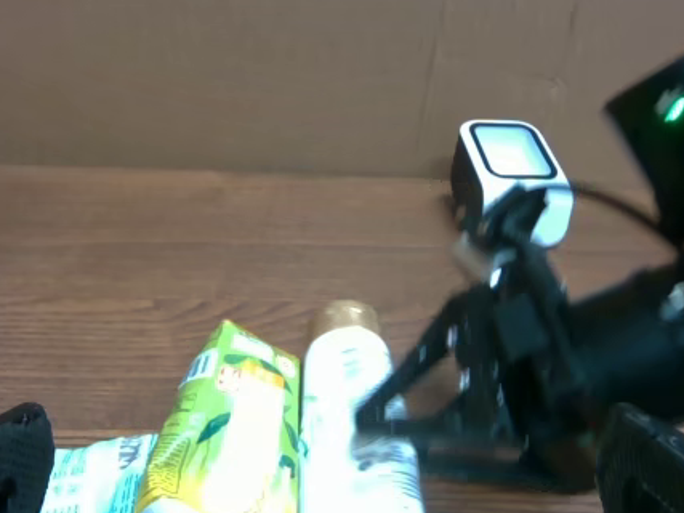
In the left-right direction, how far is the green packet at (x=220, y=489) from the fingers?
4.0 cm left
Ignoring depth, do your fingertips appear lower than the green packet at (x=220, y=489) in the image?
no
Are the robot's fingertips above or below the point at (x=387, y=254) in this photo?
below
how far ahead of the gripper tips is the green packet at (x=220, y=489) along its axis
8.3 cm
